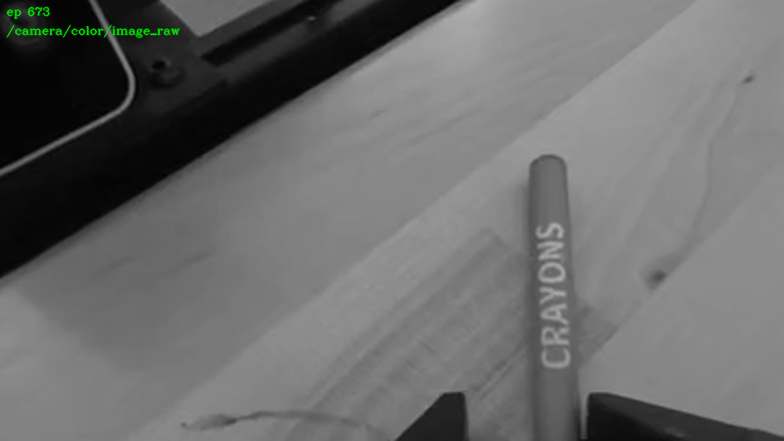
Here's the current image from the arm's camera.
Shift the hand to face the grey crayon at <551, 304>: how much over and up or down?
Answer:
0.002 meters right and 0.016 meters up.
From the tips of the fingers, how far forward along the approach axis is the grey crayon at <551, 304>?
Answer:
The grey crayon at <551, 304> is 0.017 meters ahead.
